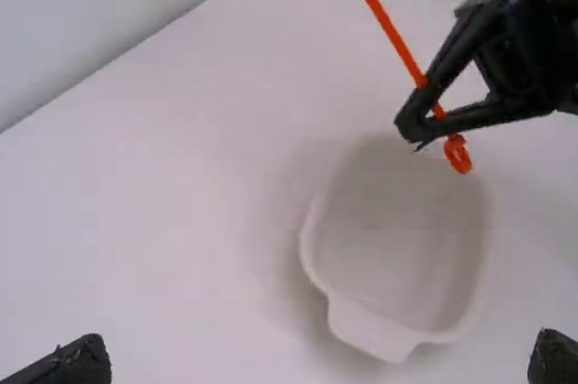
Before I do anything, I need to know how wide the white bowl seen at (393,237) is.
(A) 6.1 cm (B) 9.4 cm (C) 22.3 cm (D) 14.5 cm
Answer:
D
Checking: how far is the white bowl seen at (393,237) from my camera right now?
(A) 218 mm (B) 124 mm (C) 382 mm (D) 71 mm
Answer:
C
